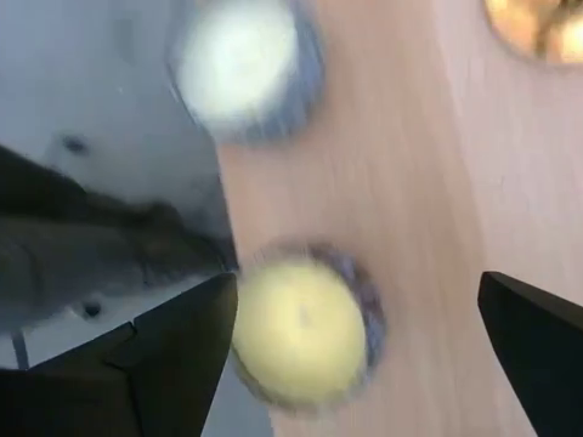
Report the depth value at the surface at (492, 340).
3.8 in
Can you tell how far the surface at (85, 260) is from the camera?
29.6 in
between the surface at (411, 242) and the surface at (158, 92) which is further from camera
the surface at (158, 92)
